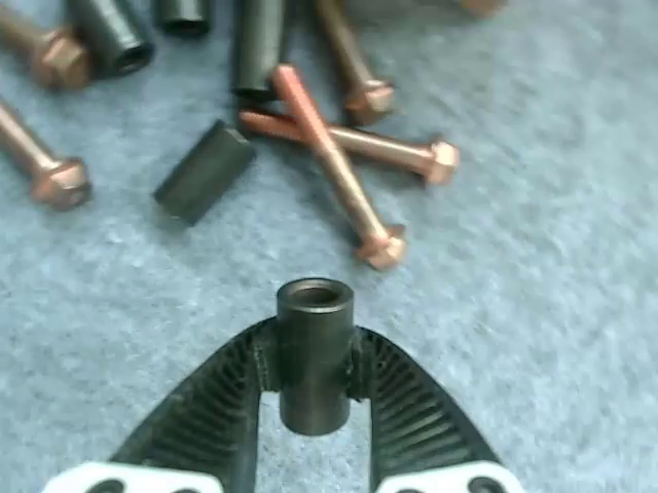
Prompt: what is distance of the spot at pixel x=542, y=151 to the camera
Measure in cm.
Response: Roughly 17cm

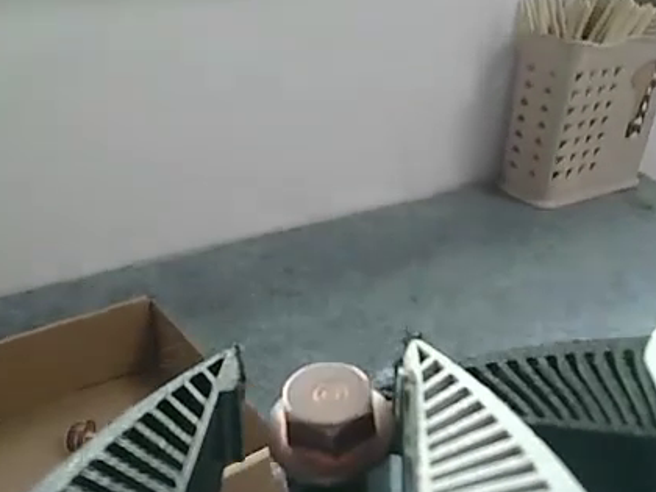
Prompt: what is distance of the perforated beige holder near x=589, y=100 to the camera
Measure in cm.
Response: Roughly 64cm

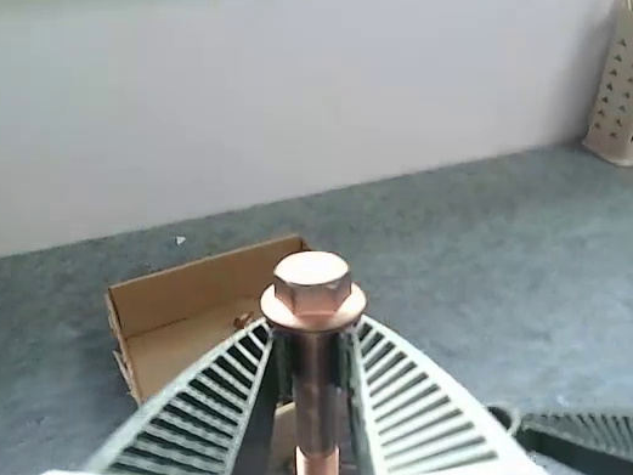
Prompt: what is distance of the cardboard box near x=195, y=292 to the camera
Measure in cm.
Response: Roughly 42cm

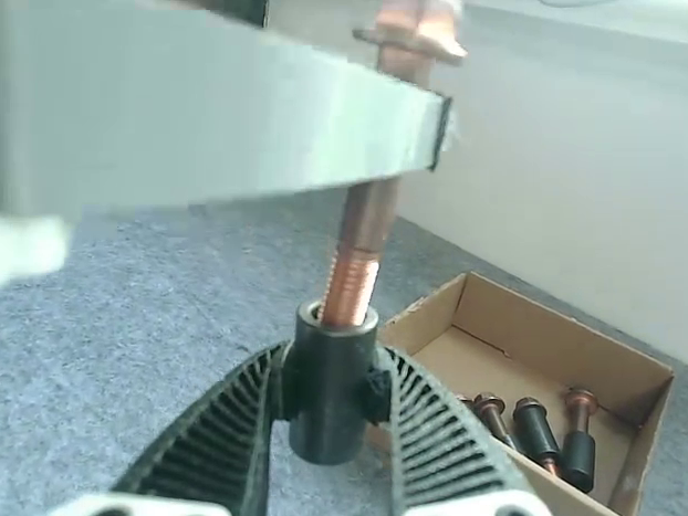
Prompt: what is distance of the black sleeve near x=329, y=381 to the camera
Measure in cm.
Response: Roughly 11cm

